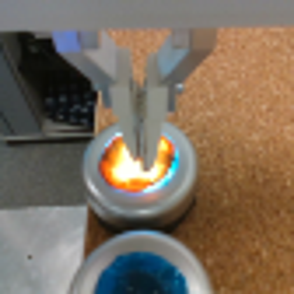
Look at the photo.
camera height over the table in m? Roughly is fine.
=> The camera is at 0.21 m.
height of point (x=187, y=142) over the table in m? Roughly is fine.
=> Its height is 0.04 m.
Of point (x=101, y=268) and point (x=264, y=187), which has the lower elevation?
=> It's point (x=264, y=187).
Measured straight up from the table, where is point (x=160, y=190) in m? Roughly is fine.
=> It's 0.04 m up.
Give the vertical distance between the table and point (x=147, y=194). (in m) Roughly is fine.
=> Its height is 0.04 m.
